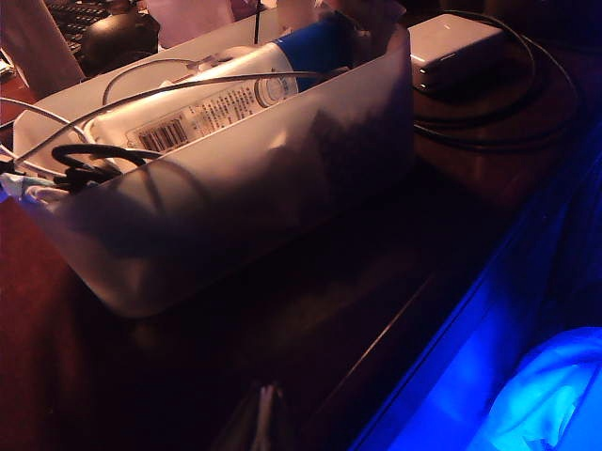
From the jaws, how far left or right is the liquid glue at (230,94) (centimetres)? left: 3.7
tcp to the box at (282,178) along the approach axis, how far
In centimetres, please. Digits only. 14.6
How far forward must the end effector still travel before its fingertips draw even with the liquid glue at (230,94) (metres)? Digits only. 0.179
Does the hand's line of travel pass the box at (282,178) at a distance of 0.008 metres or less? No
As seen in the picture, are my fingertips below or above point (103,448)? Above
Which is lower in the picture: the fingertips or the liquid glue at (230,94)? The fingertips
